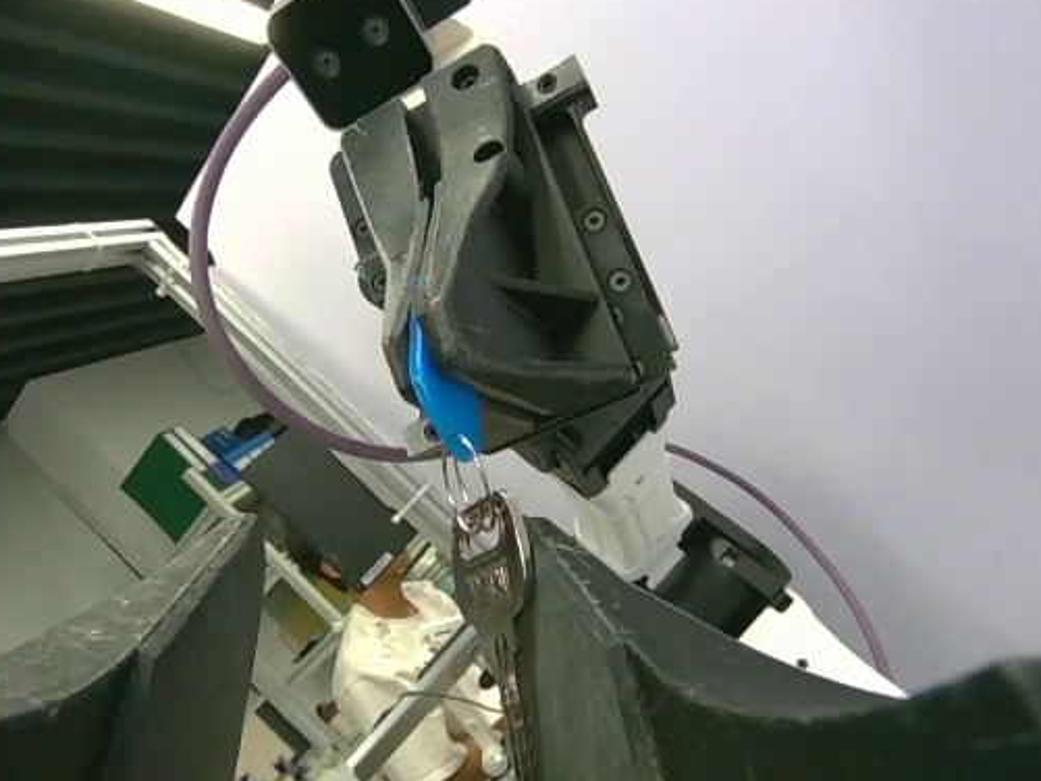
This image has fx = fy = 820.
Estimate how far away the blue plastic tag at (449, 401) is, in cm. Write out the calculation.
True size ≈ 2.4 cm
Endpoints: (407, 339), (482, 451)
Size in pixels = √((482 - 407)² + (451 - 339)²) = 135 px
Distance from the camera = focal length · true size / size in pixels = 820 · 2.4 / 135 = 14.6 cm
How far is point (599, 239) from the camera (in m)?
0.213
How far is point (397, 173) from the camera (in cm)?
21.7
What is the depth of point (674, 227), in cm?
67.5
